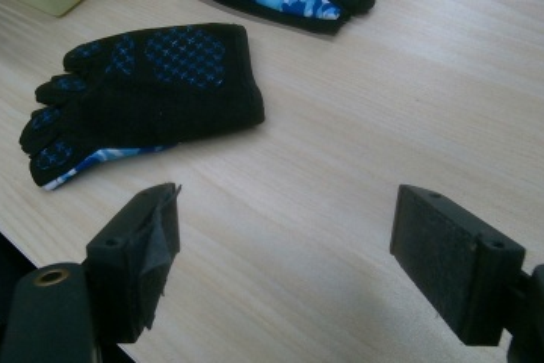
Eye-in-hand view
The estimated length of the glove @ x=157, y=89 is 5 in.
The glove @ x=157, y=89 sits 6 in from the camera.
